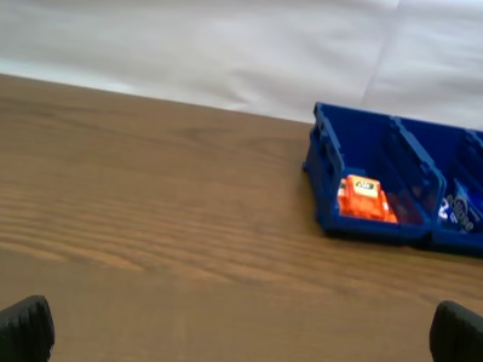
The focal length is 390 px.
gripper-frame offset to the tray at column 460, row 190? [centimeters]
Right 23.0 centimetres, then down 13.0 centimetres, then forward 32.4 centimetres

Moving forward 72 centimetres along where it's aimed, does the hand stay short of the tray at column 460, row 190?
Nope

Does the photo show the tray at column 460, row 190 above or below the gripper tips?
Above

